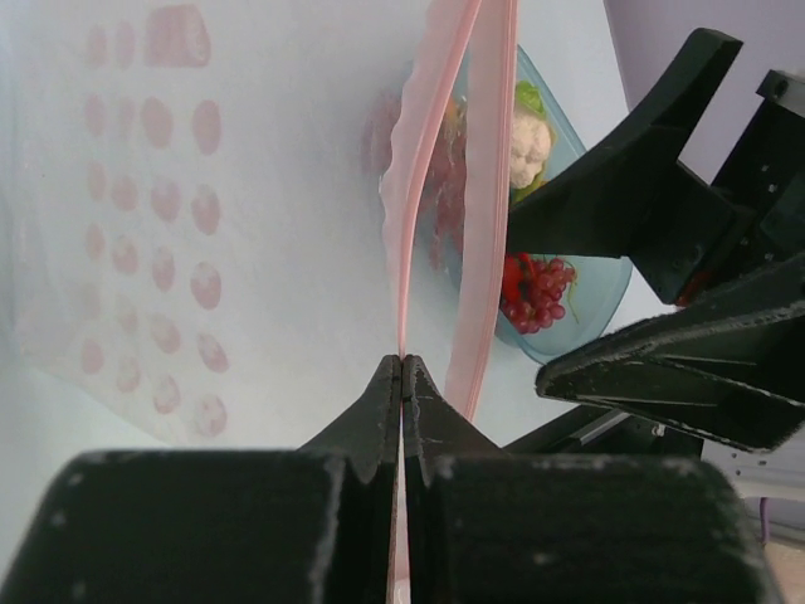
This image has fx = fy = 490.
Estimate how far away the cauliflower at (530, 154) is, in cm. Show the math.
True size ≈ 8.1 cm
Edge pixels: (528, 185), (533, 112)
Size in the image = √((533 - 528)² + (185 - 112)²) = 73 px
Depth = focal length × true size / size in the image = 490 × 8.1 / 73 = 54.4 cm
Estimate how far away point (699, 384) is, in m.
0.170
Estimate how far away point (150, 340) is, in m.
0.390
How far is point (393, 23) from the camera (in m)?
0.553
